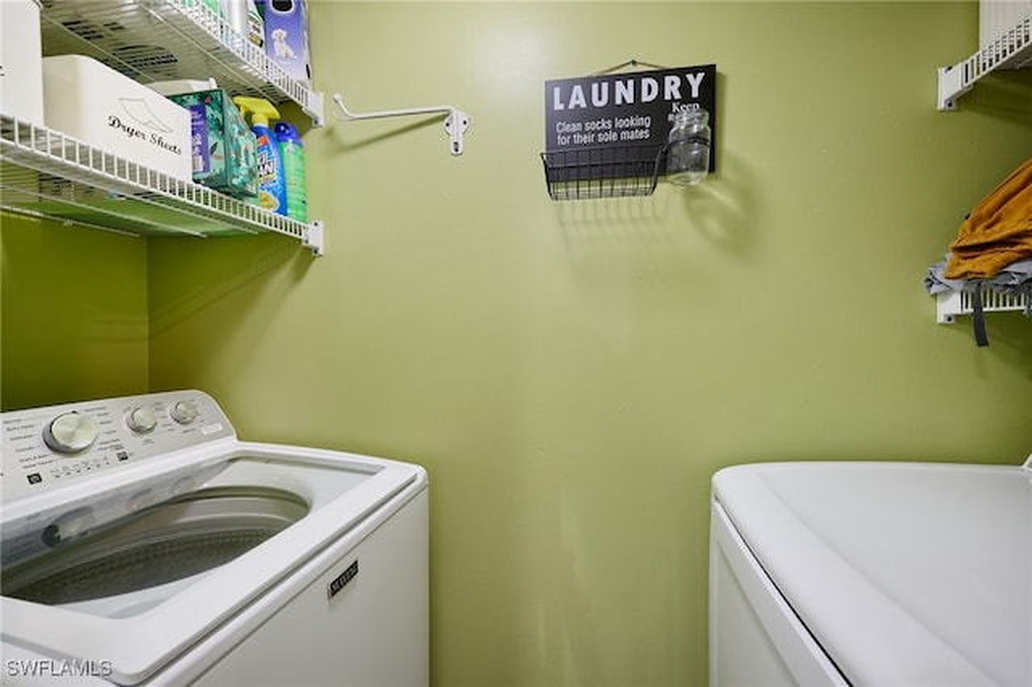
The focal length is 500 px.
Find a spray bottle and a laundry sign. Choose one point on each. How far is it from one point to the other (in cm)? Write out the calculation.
Spray bottle: at (266, 154), depth ≈ 112.0 cm
Laundry sign: at (624, 107), depth ≈ 110.2 cm
Gap across the image ≈ 80.7 cm
Depth gap = 112.0 - 110.2 = 1.8 cm
Straight-line distance = sqrt(gap across the image^2 + depth gap^2) = sqrt(80.7^2 + 1.8^2) = 80.7 cm
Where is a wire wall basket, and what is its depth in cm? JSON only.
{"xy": [603, 171], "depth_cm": 110.8}
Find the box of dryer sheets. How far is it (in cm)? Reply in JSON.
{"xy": [116, 115], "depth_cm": 78.3}
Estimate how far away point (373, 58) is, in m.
1.212
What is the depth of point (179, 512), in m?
0.978
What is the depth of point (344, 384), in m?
1.251
